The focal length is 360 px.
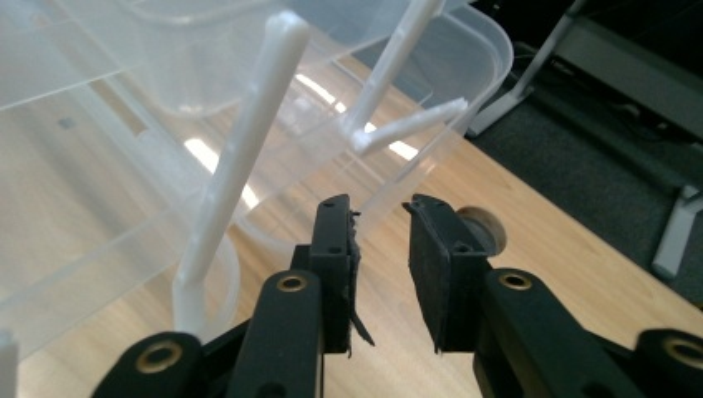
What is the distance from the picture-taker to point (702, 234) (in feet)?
4.22

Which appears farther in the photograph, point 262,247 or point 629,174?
point 629,174

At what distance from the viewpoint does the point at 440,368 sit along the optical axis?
0.771 ft

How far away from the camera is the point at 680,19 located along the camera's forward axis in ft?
4.10

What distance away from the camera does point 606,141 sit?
1495 millimetres

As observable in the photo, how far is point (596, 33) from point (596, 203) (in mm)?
584

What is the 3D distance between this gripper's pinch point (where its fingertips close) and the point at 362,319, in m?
0.15

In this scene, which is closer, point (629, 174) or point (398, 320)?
point (398, 320)

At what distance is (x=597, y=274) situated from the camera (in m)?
0.30

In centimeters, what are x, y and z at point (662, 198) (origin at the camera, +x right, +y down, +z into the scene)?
(118.5, -0.2, 136.1)

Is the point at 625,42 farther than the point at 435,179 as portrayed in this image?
Yes

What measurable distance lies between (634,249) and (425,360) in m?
1.32

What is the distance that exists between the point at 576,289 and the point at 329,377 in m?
0.21

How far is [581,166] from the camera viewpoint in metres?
1.38

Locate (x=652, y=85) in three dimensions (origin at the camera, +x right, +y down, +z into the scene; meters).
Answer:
(1.011, -0.380, 1.199)

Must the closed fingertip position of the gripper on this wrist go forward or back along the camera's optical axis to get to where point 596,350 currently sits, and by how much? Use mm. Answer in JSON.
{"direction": "back", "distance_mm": 60}

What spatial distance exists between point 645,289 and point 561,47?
1.30m

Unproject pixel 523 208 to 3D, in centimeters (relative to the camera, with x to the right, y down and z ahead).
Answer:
(15.8, 0.9, 32.9)

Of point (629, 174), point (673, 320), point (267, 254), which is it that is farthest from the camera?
point (629, 174)

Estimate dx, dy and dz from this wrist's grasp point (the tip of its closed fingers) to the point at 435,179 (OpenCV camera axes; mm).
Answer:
(68, -24, 216)

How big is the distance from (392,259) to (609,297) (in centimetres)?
18.3

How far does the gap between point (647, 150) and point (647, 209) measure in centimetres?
35.7

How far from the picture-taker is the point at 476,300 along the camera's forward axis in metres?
0.07

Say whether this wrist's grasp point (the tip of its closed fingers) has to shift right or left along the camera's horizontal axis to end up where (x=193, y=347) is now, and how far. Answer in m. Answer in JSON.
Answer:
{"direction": "left", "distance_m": 0.033}

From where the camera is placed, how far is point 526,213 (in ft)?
1.07

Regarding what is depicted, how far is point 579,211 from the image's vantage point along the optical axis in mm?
1247

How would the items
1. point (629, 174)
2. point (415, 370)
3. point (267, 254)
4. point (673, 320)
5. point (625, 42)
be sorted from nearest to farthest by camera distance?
point (415, 370)
point (267, 254)
point (673, 320)
point (625, 42)
point (629, 174)
